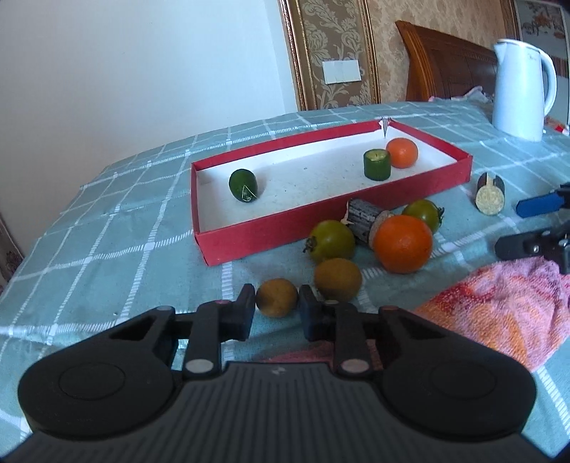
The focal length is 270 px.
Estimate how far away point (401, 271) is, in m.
0.162
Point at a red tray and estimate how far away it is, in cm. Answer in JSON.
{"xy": [249, 237], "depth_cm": 20.8}
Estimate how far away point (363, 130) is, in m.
0.384
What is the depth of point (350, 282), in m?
0.153
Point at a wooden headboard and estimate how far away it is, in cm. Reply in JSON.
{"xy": [445, 64], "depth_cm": 97.6}
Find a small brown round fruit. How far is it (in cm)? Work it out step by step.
Location: (277, 296)
Edge pixels: (277, 278), (277, 318)
Size in pixels = 318 - 278 = 40 px
True size ≈ 2.3 cm
Distance from the camera = focal length × true size / size in pixels = 270 × 2.3 / 40 = 15.5 cm
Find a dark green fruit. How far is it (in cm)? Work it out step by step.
Location: (243, 185)
Edge pixels: (243, 168), (243, 202)
Size in pixels = 202 - 168 = 34 px
True size ≈ 3.7 cm
Distance from the camera = focal length × true size / size in pixels = 270 × 3.7 / 34 = 29.4 cm
